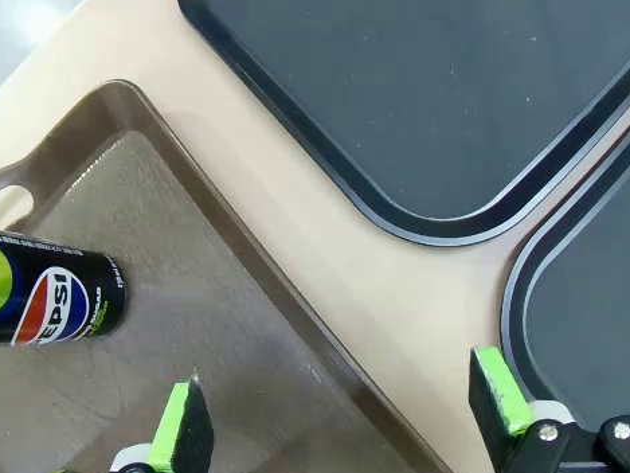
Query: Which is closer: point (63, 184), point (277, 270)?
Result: point (277, 270)
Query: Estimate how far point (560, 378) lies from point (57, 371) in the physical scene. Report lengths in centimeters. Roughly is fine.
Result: 29
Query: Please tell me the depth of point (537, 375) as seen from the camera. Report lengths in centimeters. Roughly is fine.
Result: 23
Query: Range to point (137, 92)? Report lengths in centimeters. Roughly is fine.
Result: 25
